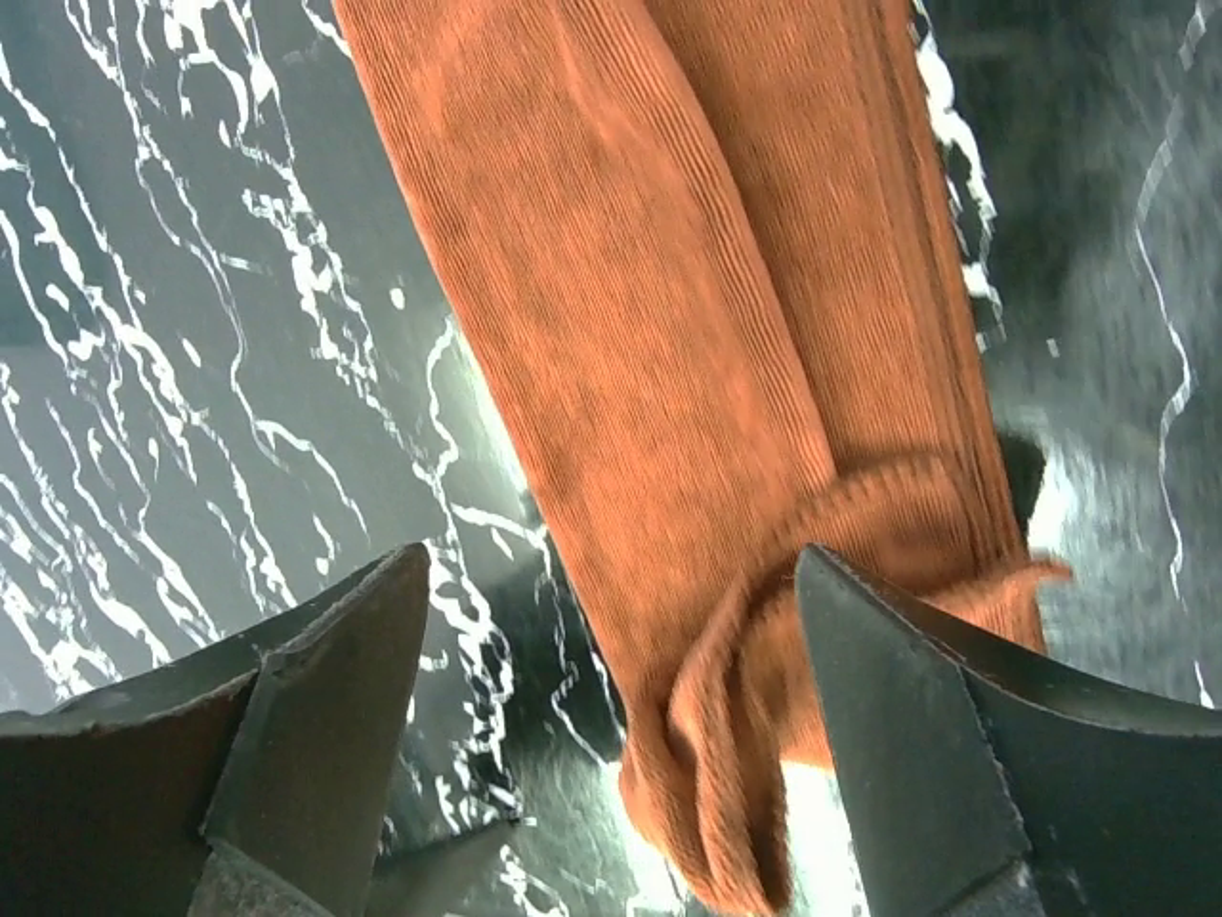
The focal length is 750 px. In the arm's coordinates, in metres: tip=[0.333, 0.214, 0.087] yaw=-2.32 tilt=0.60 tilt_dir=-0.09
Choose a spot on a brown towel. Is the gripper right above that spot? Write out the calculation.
Brown towel: at (676, 201)
Where the gripper would land: (709, 445)
Error right in the picture ≈ -0.007 m
Error up in the picture ≈ 0.065 m
Picture right, in the arm's axes = (cos(yaw), sin(yaw)) = (cos(-2.32), sin(-2.32)) = (-0.681, -0.732)
Picture up, in the arm's axes = (-sin(yaw), cos(yaw)) = (0.732, -0.681)
Move = error right × picture right + error up × picture up = -0.007 × (-0.681, -0.732) + 0.065 × (0.732, -0.681) = (0.052, -0.039) m
New position = tip + move = (0.333, 0.214) + (0.052, -0.039) = (0.385, 0.175) m
Length of the move = √(0.052² + (-0.039)²) = 0.065 m
Lined up (within 0.02 m)? 0.065 ≥ 0.02, so no
